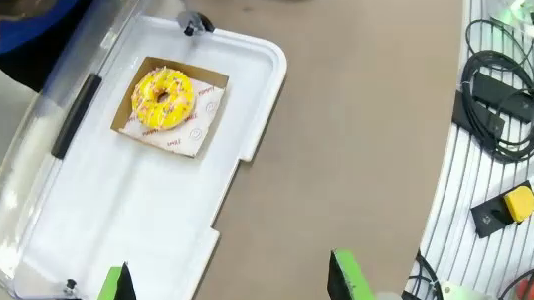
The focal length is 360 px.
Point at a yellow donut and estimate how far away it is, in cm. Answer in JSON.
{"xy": [163, 94], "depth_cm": 52.5}
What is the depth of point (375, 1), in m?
0.517
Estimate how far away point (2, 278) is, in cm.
32.8
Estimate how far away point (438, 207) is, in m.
0.545
